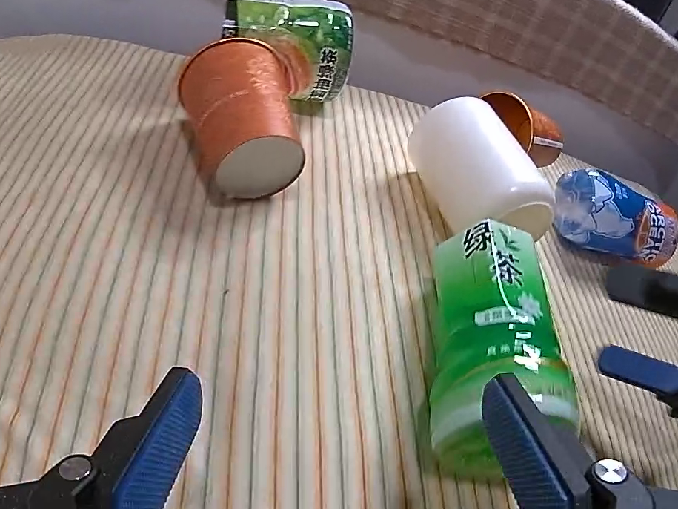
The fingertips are 68 mm off the table.
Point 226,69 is 59 mm above the table.
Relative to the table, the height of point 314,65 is 48 mm.
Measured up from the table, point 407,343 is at 0 mm.
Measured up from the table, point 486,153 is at 63 mm.
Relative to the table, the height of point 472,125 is 66 mm.
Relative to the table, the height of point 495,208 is 50 mm.
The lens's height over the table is 182 mm.
